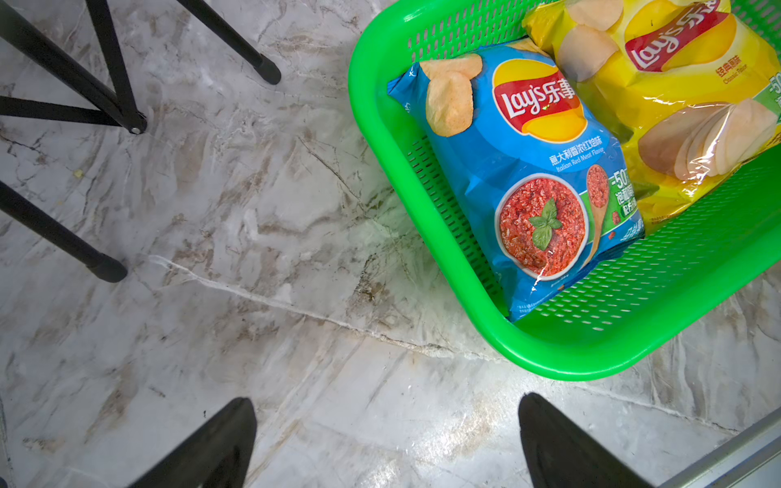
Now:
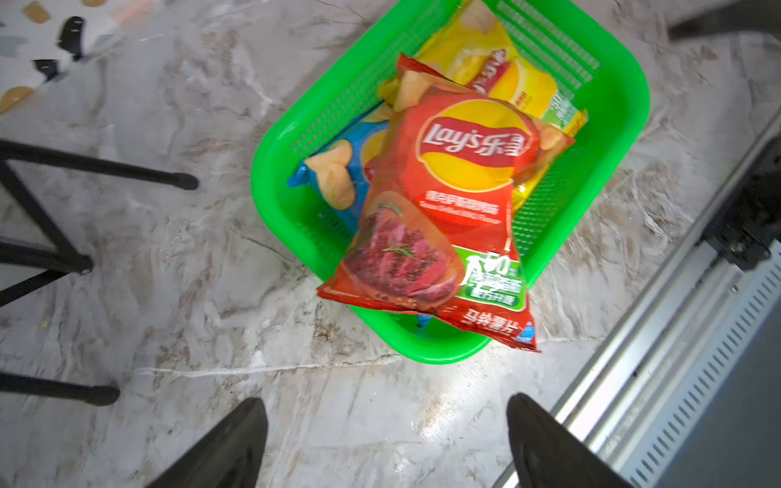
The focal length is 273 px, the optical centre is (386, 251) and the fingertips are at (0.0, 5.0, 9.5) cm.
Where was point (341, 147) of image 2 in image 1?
[470, 58]
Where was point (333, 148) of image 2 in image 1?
[460, 58]
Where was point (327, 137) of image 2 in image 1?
[449, 52]
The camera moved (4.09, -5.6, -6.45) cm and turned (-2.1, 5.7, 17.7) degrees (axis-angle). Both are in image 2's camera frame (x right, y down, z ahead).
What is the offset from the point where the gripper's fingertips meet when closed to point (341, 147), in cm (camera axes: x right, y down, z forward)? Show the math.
Same point in image 1: (470, 58)
Lens distortion: small
Without the rotation = (470, 58) rotated by (2.1, -5.7, -17.7) degrees = (379, 33)
Parallax in y = 33 - 147 = -114 px
Pixels from centre = 33 - 251 = -218 px
Depth = (focal length × move down - pixels from centre × move ahead) / parallax = (273 × (-5.6) - (-218) × (-6.45)) / (-114) = (-1528.8 - 1406.1) / (-114) = -2934.9 / (-114) = 25.7 cm
Right of the camera ≈ -4.3 cm
Down from the camera ≈ -9.3 cm
Offset = (right, down, depth) - fingertips = (-4.3, -9.3, 25.7) - (0.0, 5.0, 9.5) = (-4.3, -14.3, 16.2) cm
Between the fingers? no
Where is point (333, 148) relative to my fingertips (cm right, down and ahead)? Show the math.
Same point in image 1: (460, 58)
Lens distortion: small
Without the rotation = (460, 58) rotated by (2.1, -5.7, -17.7) degrees = (369, 35)
Parallax in y = 35 - 148 = -113 px
Pixels from centre = 35 - 251 = -216 px
Depth = (focal length × move down - pixels from centre × move ahead) / parallax = (273 × (-5.6) - (-216) × (-6.45)) / (-113) = (-1528.8 - 1393.2) / (-113) = -2922 / (-113) = 25.9 cm
Right of the camera ≈ -5.0 cm
Down from the camera ≈ -9.1 cm
Offset = (right, down, depth) - fingertips = (-5.0, -9.1, 25.9) - (0.0, 5.0, 9.5) = (-5.0, -14.1, 16.4) cm
Between the fingers? no
